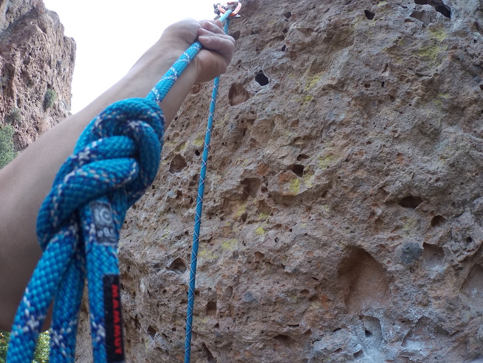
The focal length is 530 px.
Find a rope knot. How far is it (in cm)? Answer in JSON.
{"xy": [106, 163], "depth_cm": 22.1}
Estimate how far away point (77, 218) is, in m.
0.216
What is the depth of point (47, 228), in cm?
21.4
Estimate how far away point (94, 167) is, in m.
0.218
